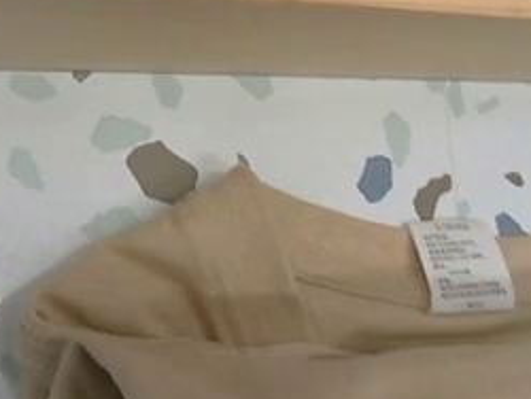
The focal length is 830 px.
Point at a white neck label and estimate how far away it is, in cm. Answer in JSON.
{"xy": [459, 264], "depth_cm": 25.7}
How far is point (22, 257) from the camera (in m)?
0.21
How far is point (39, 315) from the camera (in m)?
0.20
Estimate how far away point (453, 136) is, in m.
0.27
